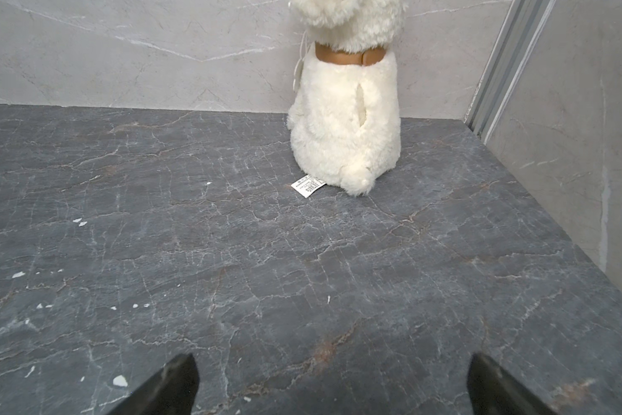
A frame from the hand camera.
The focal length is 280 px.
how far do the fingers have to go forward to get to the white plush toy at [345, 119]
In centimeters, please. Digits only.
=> 20.3
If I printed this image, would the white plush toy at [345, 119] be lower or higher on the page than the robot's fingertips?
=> higher
